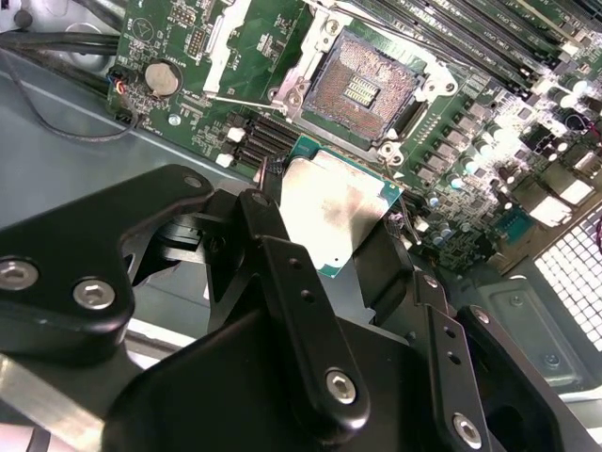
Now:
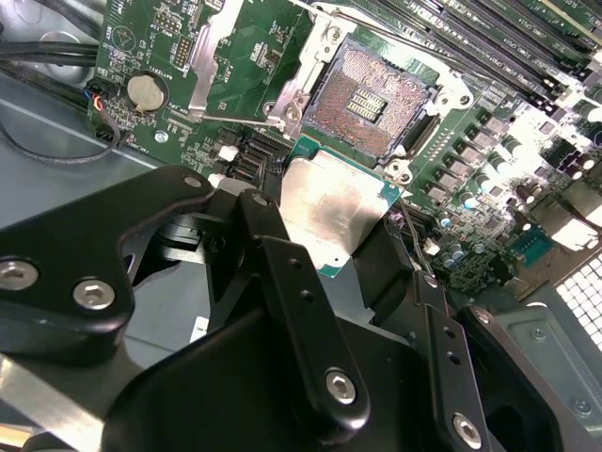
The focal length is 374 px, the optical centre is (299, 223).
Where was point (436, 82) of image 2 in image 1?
[424, 70]
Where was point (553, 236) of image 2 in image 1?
[532, 213]
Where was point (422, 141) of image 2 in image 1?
[412, 125]
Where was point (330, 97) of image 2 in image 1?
[328, 84]
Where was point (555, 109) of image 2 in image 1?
[530, 95]
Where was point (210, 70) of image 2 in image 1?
[221, 58]
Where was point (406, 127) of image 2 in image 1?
[397, 112]
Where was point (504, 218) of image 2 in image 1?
[488, 199]
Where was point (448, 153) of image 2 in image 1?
[435, 136]
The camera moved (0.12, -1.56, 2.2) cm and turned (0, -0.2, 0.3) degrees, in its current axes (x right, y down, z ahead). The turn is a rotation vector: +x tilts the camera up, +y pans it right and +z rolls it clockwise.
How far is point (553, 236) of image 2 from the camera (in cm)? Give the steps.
Same point in image 1: (532, 213)
Lens distortion: small
Without the rotation = (532, 213) rotated by (0, 0.2, -0.3) degrees = (534, 212)
Parallax in y = 212 - 236 = -24 px
Pixels from centre = 212 - 223 = -11 px
Depth = (focal length · move down - pixels from centre · move ahead) / parallax = (374 · (-1.56) - (-11) · 2.2) / (-24) = (-583.44 - (-24.2)) / (-24) = -559.24 / (-24) = 23.3 cm
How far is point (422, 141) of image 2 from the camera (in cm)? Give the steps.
Same point in image 1: (412, 125)
Lens distortion: small
Without the rotation = (412, 125) rotated by (0, 0.2, -0.3) degrees = (413, 124)
Parallax in y = 124 - 141 = -17 px
Pixels from centre = 124 - 223 = -99 px
Depth = (focal length · move down - pixels from centre · move ahead) / parallax = (374 · (-1.56) - (-99) · 2.2) / (-17) = (-583.44 - (-217.8)) / (-17) = -365.64 / (-17) = 21.5 cm
